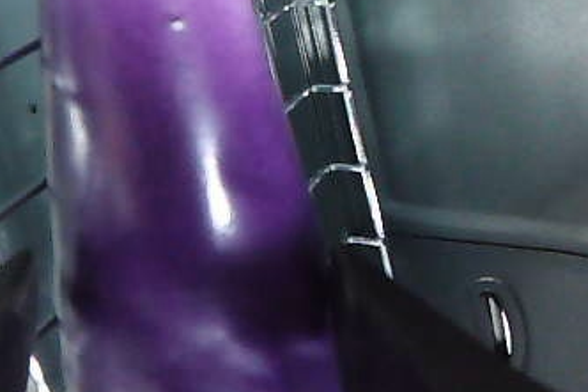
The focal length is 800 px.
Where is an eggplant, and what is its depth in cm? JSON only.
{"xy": [169, 158], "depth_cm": 10.6}
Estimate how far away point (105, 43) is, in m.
0.107
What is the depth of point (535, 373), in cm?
30.9
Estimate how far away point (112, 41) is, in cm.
10.6
